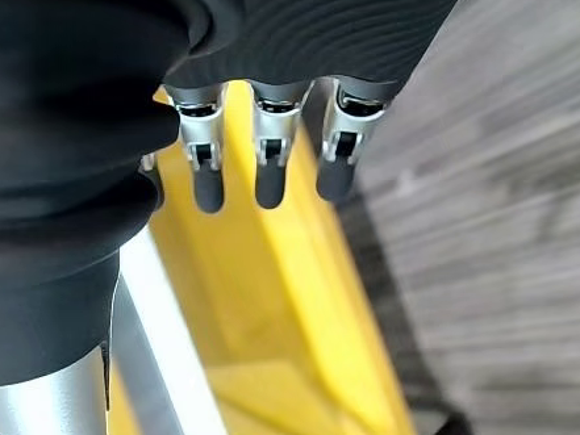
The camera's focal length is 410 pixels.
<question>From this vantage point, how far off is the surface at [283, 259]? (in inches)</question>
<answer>23.0 in</answer>
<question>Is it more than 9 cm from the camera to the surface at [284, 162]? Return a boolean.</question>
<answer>true</answer>
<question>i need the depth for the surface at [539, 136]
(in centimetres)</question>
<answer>53.0 cm</answer>
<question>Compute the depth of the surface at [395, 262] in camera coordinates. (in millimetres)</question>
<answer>668 mm</answer>
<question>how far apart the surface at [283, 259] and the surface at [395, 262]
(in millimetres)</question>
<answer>194 mm</answer>
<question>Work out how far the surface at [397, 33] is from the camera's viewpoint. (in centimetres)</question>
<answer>8.8 cm</answer>
